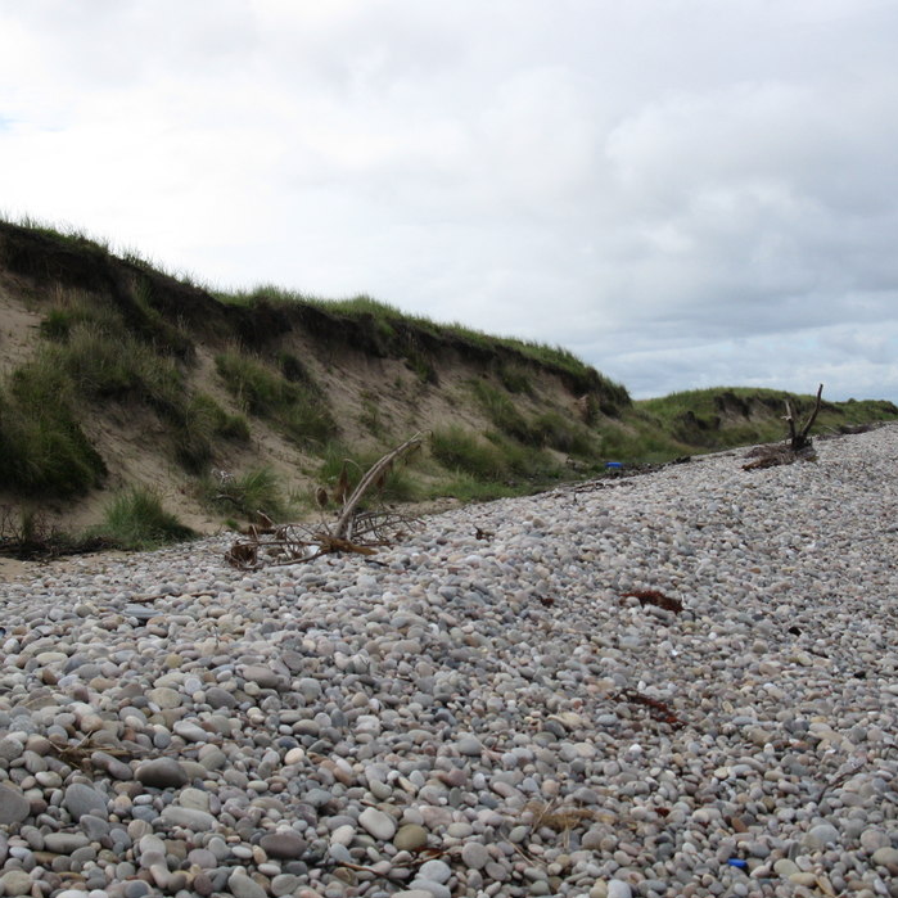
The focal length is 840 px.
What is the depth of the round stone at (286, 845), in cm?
277.1
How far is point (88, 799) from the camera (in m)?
2.752
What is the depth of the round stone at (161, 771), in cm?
296.4
